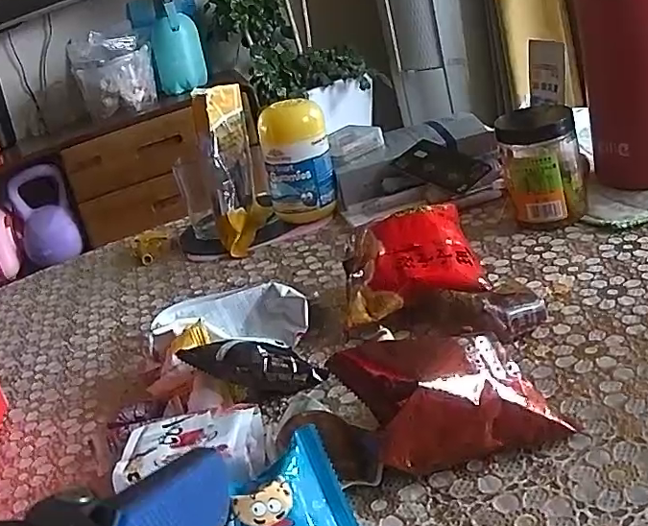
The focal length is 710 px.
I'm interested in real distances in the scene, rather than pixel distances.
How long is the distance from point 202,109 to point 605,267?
0.346m

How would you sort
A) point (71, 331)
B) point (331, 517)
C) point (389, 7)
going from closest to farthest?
point (331, 517) → point (71, 331) → point (389, 7)

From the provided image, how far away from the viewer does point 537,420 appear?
29.6 centimetres

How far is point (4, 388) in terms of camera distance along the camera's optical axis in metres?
0.512

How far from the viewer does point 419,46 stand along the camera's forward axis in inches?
66.69

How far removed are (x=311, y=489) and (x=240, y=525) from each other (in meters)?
0.033

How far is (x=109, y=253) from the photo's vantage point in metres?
0.730

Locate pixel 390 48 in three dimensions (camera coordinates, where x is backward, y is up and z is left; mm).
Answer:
(-1772, 546, -155)

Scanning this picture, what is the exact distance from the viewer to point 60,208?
170.3 cm

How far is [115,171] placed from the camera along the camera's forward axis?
1678mm

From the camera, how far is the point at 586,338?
377 millimetres

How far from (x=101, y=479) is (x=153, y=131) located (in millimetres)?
1389

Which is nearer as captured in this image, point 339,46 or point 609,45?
point 609,45

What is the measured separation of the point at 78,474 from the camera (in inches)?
15.15

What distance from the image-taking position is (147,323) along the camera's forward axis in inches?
21.53

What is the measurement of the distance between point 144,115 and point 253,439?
1454 millimetres

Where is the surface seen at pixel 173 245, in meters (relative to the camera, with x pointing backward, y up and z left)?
(-0.693, 0.018, 0.148)

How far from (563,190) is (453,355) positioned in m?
0.254

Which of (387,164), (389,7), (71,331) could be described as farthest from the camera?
(389,7)

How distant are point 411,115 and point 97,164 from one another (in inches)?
31.30

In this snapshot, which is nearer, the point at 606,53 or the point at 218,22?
the point at 606,53

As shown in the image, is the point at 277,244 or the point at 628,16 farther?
the point at 277,244

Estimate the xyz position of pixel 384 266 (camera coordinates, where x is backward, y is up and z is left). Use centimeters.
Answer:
(-43.3, -0.2, -3.6)
